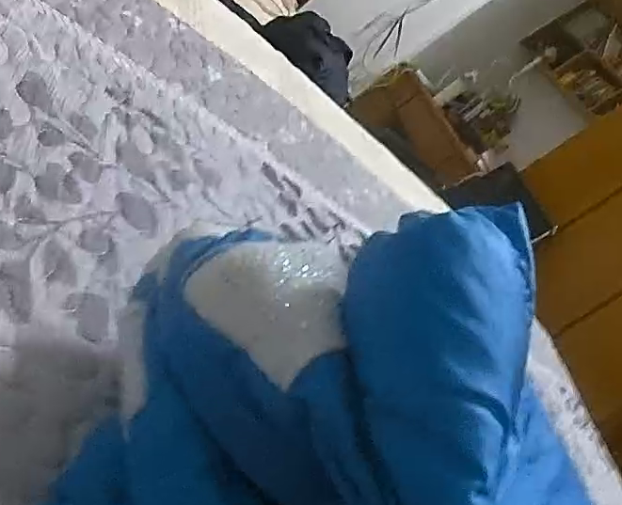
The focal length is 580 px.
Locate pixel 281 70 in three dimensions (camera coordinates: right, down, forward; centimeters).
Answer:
(-4.1, -22.1, 67.6)

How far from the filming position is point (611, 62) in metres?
2.831

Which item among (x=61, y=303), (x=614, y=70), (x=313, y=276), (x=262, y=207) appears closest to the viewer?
(x=313, y=276)

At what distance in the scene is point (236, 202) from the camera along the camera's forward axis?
1.210 ft

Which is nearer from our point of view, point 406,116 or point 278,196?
point 278,196

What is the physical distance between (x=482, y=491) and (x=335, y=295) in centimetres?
5.1

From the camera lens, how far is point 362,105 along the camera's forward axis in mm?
3236

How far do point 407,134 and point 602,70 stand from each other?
1208 mm

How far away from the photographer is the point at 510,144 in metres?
3.240

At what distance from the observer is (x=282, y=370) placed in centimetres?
10.9

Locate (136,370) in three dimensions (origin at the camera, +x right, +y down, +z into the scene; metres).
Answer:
(-0.044, 0.027, 0.138)

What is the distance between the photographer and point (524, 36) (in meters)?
3.317

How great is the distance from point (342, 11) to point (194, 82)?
2.823m

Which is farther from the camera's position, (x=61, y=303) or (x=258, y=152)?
(x=258, y=152)

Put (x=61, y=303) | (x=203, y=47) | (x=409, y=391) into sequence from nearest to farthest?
(x=409, y=391), (x=61, y=303), (x=203, y=47)

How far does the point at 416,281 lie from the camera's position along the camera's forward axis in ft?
0.351

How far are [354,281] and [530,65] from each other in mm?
3550

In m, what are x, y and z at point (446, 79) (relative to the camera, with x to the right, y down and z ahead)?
(0.748, -1.039, 3.236)

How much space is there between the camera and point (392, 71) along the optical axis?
323.4 centimetres

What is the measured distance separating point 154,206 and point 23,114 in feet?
0.279

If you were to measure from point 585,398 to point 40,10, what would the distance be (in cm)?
190.0

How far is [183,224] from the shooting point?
303 millimetres
